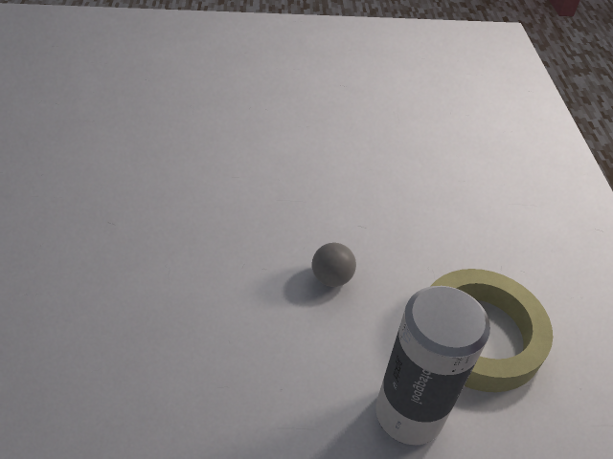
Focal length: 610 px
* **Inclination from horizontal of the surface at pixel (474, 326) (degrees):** 0
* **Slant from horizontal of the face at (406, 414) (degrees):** 90
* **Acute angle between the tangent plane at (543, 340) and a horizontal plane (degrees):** 0
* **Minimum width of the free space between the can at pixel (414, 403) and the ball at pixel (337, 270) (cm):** 9.7
